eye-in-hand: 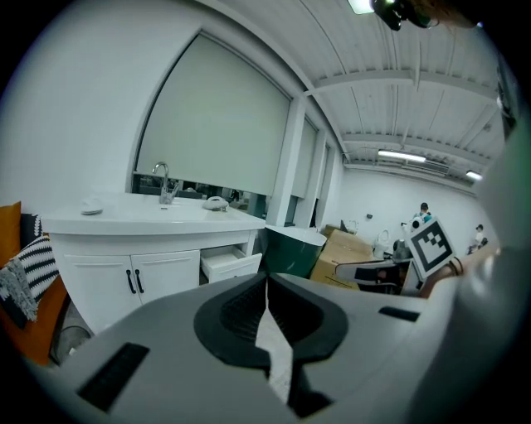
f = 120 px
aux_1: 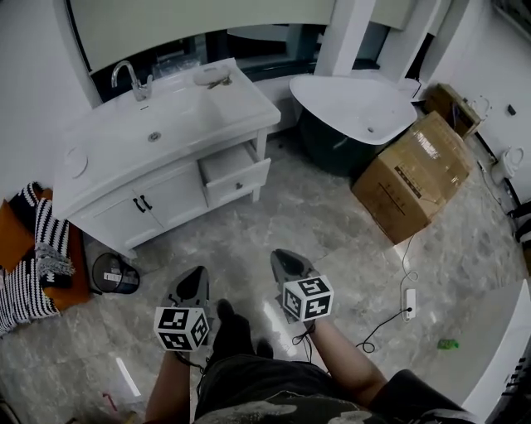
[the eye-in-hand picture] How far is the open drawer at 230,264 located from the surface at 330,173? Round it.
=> Best guess: 11 ft.
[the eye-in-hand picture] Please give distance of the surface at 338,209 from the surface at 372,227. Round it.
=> 4 ft or so.
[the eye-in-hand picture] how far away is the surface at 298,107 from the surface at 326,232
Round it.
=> About 9 ft apart.
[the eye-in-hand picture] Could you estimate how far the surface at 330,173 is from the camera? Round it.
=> Looks like 10 ft.
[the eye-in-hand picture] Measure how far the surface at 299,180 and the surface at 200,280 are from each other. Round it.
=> About 7 ft apart.
